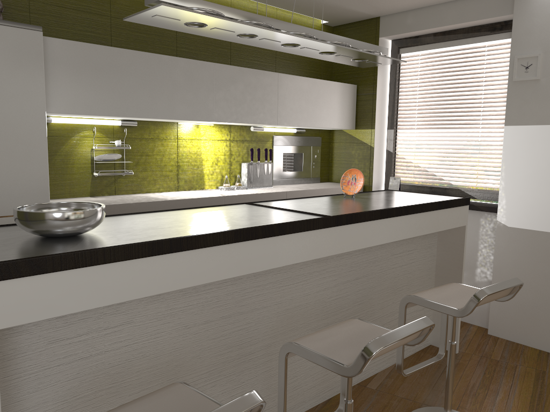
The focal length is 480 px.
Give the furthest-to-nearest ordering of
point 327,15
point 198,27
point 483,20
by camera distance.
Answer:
1. point 327,15
2. point 483,20
3. point 198,27

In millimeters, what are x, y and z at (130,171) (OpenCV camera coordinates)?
(-1067, -255, 3511)

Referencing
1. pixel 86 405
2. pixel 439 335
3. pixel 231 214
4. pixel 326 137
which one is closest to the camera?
pixel 86 405

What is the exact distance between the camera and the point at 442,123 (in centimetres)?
428

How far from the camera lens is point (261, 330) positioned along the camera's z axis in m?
2.36

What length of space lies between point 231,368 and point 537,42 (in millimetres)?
3047

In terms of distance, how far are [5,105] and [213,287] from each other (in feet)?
4.90

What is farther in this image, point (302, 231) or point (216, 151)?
point (216, 151)

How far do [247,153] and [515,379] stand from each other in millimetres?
2670

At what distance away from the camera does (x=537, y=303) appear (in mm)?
3511

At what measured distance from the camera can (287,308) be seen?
2.46 m

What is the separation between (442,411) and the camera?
2657 mm

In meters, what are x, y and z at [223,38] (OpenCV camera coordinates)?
(-0.25, -0.82, 2.33)

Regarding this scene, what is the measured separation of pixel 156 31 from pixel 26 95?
128 cm

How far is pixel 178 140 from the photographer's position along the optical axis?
148 inches

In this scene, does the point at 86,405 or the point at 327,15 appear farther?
the point at 327,15

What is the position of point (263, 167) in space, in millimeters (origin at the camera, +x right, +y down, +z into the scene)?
(-97, -339, 4200)

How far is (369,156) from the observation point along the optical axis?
464cm

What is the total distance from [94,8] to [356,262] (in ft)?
7.91

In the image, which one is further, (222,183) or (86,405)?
(222,183)

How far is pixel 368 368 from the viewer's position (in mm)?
3042

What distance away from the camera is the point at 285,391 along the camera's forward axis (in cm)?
184

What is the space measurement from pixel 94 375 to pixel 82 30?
2357 mm
